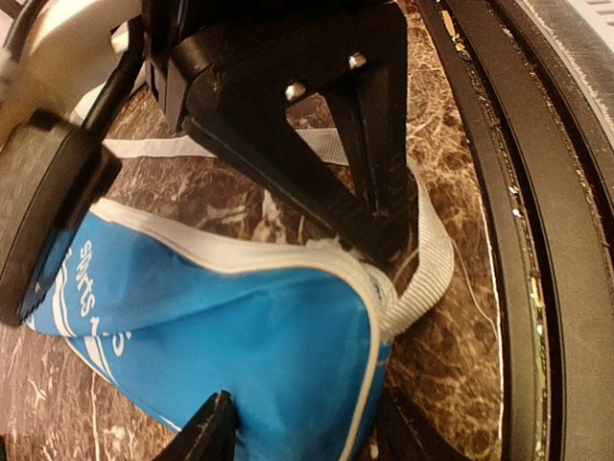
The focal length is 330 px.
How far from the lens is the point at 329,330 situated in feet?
0.318

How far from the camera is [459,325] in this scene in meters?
0.095

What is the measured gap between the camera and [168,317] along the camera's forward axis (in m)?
0.129

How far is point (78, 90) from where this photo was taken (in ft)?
0.228

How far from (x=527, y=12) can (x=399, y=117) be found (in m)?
0.127

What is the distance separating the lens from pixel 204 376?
112mm

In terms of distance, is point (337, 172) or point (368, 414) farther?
point (337, 172)

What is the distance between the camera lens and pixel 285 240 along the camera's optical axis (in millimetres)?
145

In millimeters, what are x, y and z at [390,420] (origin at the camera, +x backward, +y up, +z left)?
(-73, -48, -24)

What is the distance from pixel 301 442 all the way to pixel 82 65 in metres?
0.123

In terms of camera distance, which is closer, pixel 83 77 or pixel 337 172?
pixel 83 77

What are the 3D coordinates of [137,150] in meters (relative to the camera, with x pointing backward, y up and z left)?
(-0.278, 0.076, 0.152)

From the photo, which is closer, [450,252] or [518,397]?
[518,397]

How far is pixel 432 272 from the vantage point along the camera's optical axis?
0.328 feet

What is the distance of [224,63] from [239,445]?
0.111 metres

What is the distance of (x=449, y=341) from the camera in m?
0.094

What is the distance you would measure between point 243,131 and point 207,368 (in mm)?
88

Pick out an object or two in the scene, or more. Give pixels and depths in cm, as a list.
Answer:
- rail [518, 240]: 9.5 cm
